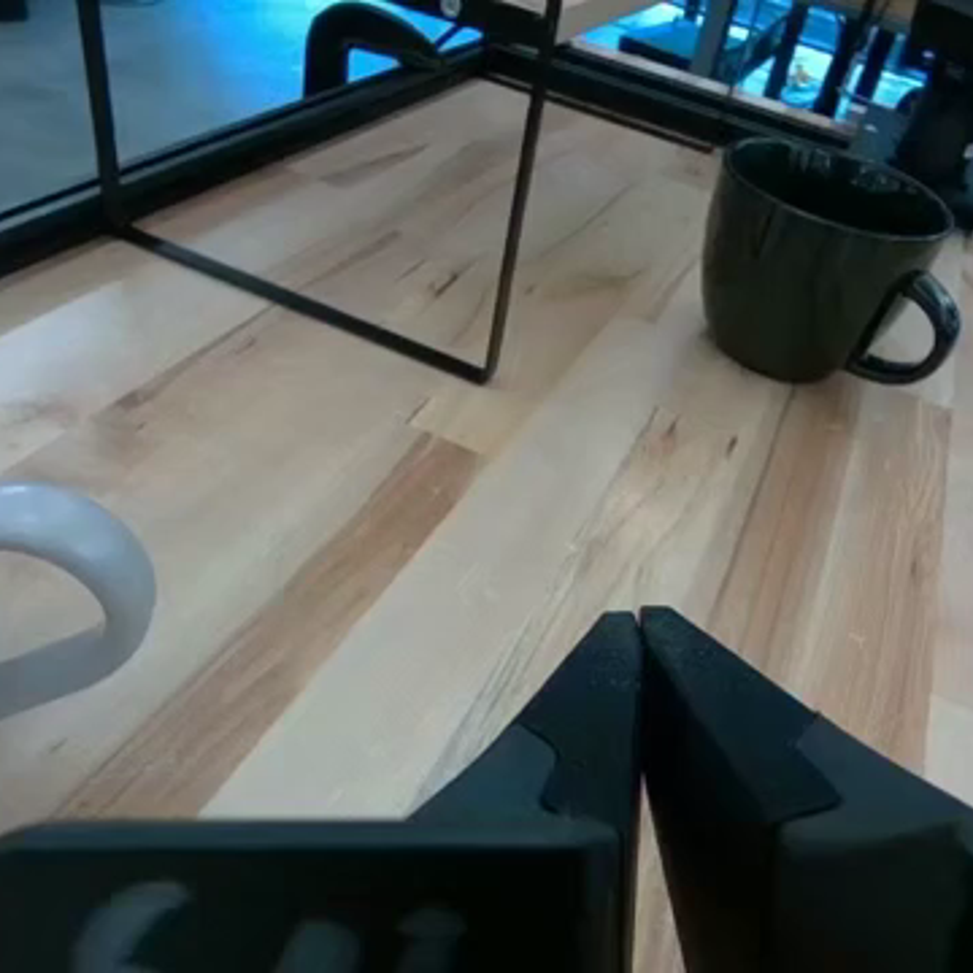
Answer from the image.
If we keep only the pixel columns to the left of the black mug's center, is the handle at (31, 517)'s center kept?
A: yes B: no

A

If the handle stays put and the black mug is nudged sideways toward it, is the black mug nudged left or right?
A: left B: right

A

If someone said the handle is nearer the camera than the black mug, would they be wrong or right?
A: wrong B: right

B

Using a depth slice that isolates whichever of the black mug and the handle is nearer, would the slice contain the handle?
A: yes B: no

A

